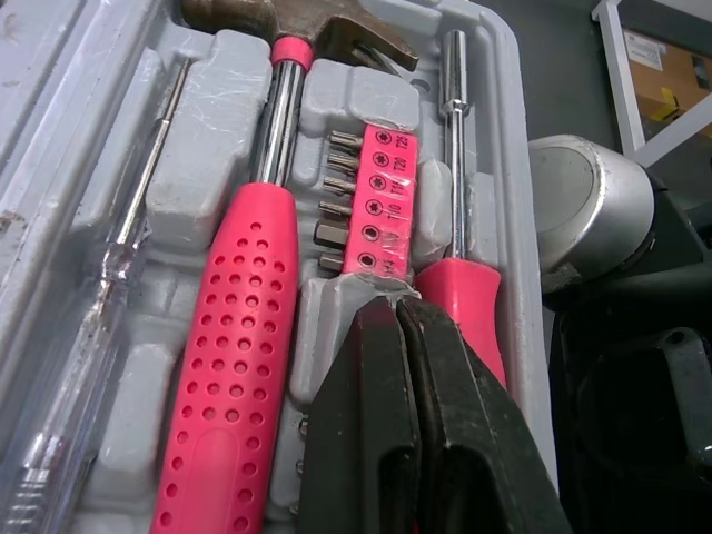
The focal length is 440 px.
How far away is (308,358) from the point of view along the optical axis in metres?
0.093

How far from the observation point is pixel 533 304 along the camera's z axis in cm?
11.5

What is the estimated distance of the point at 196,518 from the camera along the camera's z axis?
0.244 feet

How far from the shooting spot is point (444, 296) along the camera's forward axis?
0.358ft

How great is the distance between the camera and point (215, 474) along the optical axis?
0.077 metres

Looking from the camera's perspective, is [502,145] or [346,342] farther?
[502,145]

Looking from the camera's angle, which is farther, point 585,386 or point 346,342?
point 585,386

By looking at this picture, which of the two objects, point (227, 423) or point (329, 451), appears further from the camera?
point (227, 423)

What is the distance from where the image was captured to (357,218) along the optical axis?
11.0cm

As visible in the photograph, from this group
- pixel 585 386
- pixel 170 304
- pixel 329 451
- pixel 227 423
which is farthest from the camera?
pixel 585 386

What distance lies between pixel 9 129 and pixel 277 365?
0.249 feet

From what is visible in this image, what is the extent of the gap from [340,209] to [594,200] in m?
0.161

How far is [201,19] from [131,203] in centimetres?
6.7

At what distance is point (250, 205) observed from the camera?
108 mm

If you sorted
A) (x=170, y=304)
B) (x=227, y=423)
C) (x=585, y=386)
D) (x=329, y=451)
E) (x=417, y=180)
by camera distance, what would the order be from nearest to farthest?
(x=329, y=451) → (x=227, y=423) → (x=170, y=304) → (x=417, y=180) → (x=585, y=386)

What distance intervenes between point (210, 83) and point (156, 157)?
0.026 metres

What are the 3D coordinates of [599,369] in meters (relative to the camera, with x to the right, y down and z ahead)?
(0.109, 0.046, 0.196)

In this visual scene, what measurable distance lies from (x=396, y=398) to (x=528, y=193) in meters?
0.091

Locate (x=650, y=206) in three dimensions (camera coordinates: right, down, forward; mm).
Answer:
(150, -32, 222)

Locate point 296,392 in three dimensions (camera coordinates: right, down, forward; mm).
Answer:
(-13, 26, 91)

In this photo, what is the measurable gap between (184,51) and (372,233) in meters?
0.077

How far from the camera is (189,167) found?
104 mm

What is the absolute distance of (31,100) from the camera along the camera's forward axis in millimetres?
96
